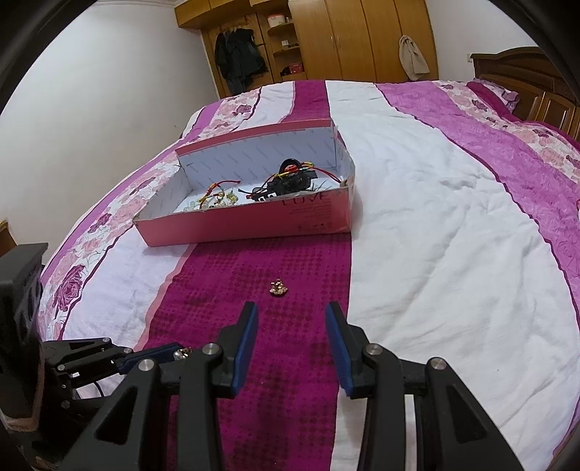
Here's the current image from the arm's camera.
depth of pixel x=228, y=384:
6.3 cm
pixel x=349, y=185 z distance from camera:
19.5 cm
farthest of pixel x=266, y=203 and pixel x=167, y=89:
pixel x=167, y=89
sensor-to-pixel x=347, y=92 distance:
90.7 cm
dist pixel x=408, y=388 to pixel x=416, y=309:
9.2 cm
